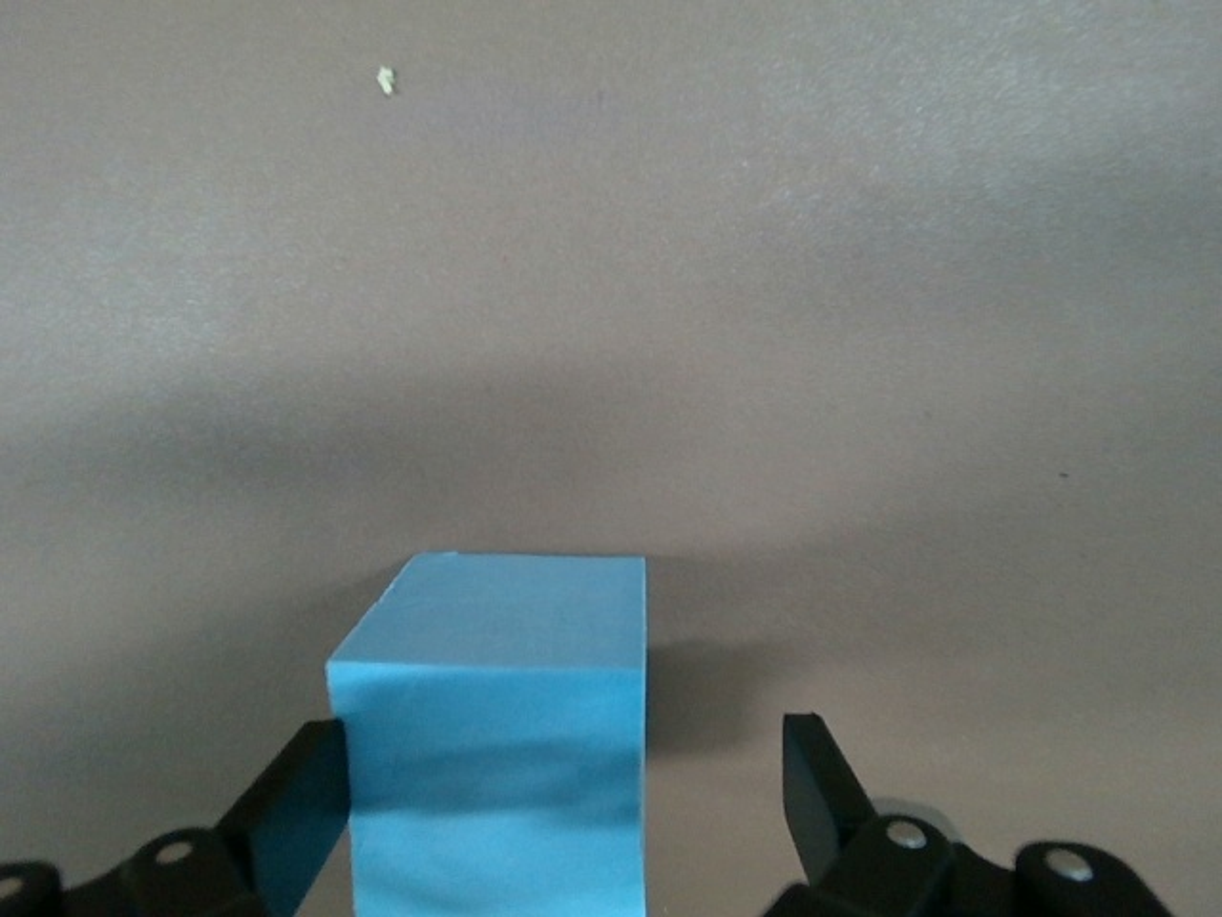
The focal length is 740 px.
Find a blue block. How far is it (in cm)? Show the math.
Position in the image: (489, 679)
Endpoints: (348, 735), (642, 735)
Apparent size = 642 - 348 = 294 px
True size ≈ 5.7 cm
Distance = focal length · true size / apparent size = 740 · 5.7 / 294 = 14.3 cm
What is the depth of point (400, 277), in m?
0.176
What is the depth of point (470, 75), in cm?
16.6
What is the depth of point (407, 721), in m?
0.140
